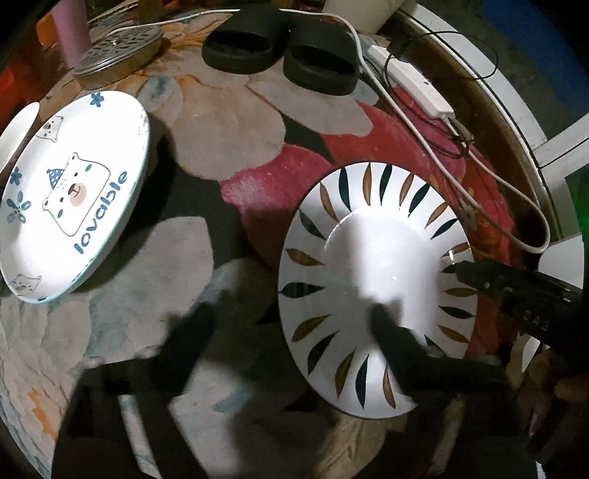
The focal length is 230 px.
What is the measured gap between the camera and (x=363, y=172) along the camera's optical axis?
16.4 centimetres

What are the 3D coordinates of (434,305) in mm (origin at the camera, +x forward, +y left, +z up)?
(177, -131, -56)

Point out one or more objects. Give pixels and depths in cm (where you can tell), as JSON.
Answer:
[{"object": "leaf plate", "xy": [372, 280], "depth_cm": 16.8}, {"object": "flowered rug", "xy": [236, 147], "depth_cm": 17.1}, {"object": "perforated metal lid", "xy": [118, 51]}, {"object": "bear plate", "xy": [69, 199]}]

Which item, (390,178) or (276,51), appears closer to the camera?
(390,178)

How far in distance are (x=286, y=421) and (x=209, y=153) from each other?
21.3cm

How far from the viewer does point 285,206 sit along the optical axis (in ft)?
0.552

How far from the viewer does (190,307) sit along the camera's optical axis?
133mm

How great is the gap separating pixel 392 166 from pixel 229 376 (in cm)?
20.2

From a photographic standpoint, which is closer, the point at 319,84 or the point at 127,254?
the point at 127,254

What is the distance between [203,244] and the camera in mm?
145

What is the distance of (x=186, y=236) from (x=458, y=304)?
9.56 inches

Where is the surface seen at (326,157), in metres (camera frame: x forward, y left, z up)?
(0.192, -0.029, 0.079)

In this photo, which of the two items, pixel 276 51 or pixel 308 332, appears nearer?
pixel 308 332

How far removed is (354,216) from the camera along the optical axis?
0.576 ft

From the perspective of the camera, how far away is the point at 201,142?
0.164 meters

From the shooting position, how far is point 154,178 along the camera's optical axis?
0.480 feet

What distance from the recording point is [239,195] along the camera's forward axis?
0.529 ft

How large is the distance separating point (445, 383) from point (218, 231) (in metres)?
0.153
